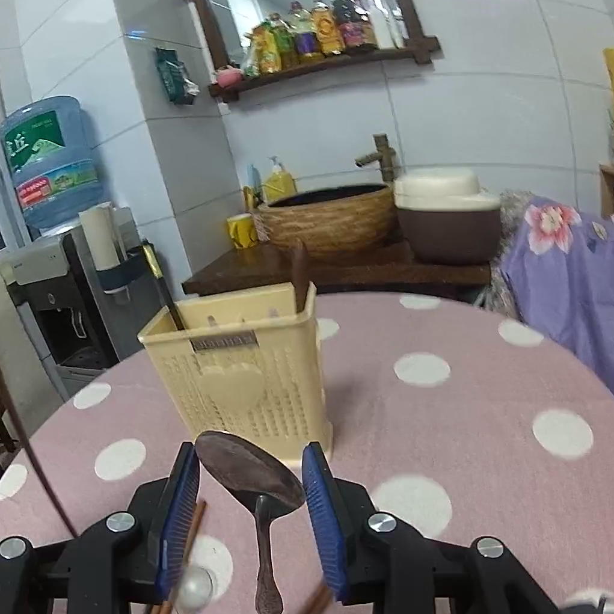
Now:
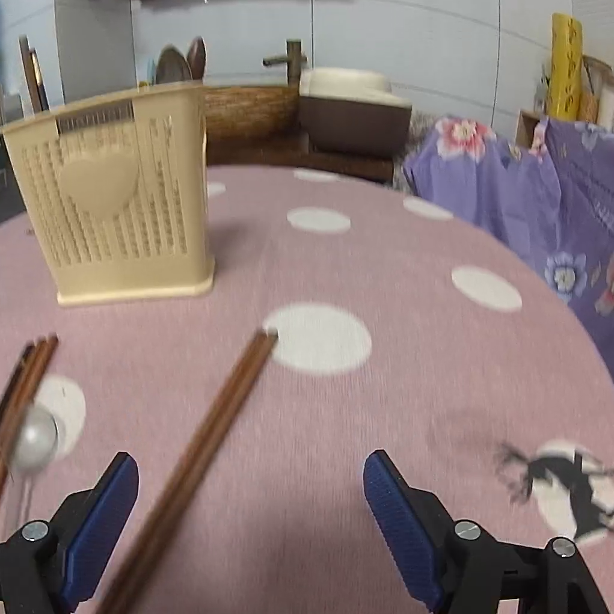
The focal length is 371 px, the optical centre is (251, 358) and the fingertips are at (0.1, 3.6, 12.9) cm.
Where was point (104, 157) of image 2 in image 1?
[235, 372]
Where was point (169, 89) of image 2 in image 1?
[285, 324]
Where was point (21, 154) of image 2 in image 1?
[162, 360]
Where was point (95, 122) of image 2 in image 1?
[225, 346]
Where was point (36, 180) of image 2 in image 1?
[177, 380]
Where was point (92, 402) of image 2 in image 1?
[238, 560]
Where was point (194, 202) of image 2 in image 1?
[313, 400]
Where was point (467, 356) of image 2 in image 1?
[528, 516]
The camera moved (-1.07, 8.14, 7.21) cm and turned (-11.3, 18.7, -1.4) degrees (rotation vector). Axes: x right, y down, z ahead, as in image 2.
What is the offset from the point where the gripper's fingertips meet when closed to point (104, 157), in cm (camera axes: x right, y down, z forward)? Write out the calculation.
In image 1: (235, 372)
Lens distortion: too large to triangulate
Depth by eye ≈ 19.8 cm
Right of the camera ≈ -9.4 cm
Down from the camera ≈ -12.9 cm
From the fingertips = (right, down, depth) - fingertips = (-9.4, -12.9, 19.8) - (0.1, 3.6, 12.9) = (-9.5, -16.5, 6.9) cm
Is that point where the fingertips would close? no
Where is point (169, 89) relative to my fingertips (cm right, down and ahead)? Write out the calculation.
In image 1: (285, 324)
Lens distortion: too large to triangulate
Depth by eye ≈ 17.0 cm
Right of the camera ≈ -4.8 cm
Down from the camera ≈ -15.6 cm
From the fingertips = (right, down, depth) - fingertips = (-4.8, -15.6, 17.0) - (0.1, 3.6, 12.9) = (-4.9, -19.2, 4.1) cm
Is that point where the fingertips would close? no
